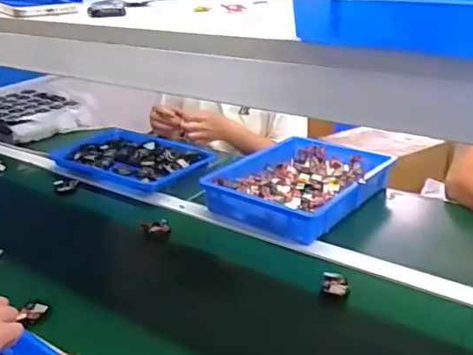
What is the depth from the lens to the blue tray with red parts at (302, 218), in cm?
112.3
